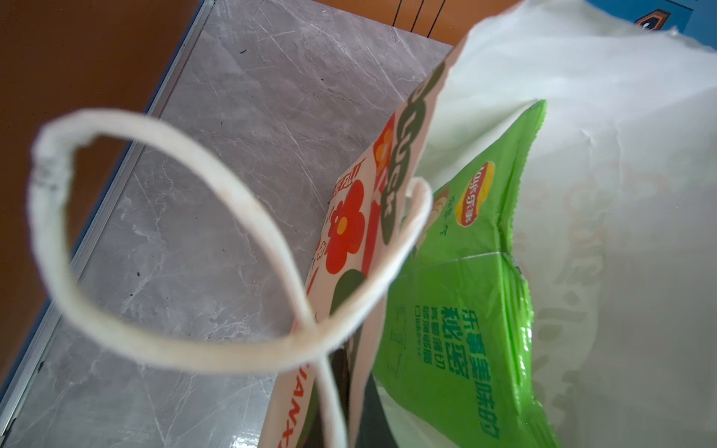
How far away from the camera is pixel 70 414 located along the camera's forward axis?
0.244 m

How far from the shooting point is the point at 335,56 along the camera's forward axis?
43.2cm

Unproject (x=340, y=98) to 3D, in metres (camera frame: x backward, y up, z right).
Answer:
(-0.407, 0.183, -0.016)

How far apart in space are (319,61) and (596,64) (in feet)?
1.322

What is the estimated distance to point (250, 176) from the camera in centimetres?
34.4

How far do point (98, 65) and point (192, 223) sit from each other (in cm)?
19.9

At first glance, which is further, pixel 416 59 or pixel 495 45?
pixel 416 59

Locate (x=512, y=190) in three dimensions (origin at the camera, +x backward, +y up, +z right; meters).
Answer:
(-0.091, 0.010, 0.059)

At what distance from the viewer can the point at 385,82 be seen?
433 millimetres

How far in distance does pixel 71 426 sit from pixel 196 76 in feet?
1.346

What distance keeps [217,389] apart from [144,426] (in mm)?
69

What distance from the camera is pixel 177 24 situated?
0.397 m

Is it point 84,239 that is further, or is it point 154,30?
point 154,30

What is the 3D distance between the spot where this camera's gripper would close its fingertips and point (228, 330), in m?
0.246

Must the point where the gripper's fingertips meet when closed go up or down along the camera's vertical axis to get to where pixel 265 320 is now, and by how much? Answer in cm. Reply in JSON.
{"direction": "down", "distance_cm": 6.0}

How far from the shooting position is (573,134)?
5.52 inches

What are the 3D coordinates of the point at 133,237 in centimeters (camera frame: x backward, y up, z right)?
(-29.8, -1.9, -25.6)

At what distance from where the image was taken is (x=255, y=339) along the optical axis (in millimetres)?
287

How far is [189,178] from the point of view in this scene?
33.0cm

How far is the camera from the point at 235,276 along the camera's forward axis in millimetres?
304

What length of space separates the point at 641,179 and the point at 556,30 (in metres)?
0.104

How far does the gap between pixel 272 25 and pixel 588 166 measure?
48.0 cm

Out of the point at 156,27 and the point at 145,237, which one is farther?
the point at 156,27

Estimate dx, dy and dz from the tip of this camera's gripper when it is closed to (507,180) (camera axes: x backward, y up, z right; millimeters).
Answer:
(0, 65, 60)

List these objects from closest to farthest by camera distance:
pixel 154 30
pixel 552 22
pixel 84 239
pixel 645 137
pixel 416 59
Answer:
pixel 552 22 < pixel 645 137 < pixel 84 239 < pixel 154 30 < pixel 416 59

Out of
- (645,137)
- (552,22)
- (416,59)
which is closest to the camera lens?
(552,22)

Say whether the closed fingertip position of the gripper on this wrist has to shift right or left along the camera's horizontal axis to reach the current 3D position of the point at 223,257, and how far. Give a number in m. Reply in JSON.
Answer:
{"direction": "left", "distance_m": 0.154}
